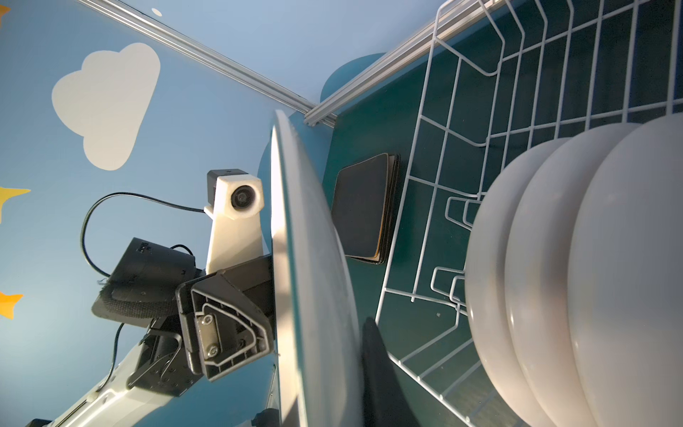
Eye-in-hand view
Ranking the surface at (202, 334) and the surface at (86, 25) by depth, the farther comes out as the surface at (86, 25).
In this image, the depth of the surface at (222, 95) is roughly 72.1 cm.
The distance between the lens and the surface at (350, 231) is 53.7 cm.
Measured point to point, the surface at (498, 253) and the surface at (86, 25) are 92.3 cm apart.
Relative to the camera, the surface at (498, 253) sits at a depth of 14.8 cm.
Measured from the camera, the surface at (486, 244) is 15.4 cm away.
